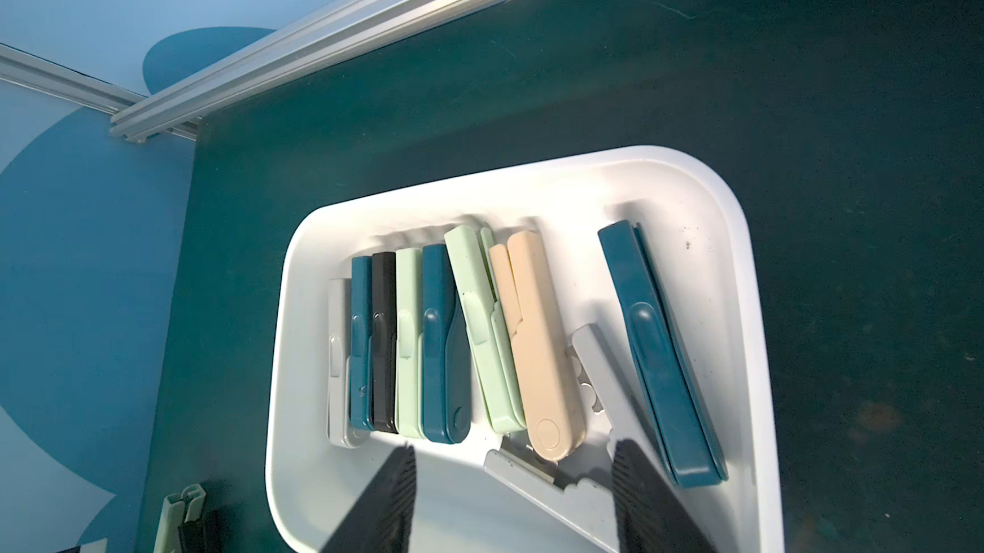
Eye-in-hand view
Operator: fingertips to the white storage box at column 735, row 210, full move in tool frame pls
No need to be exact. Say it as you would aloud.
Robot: Right: ten centimetres, up: three centimetres and forward: ten centimetres.
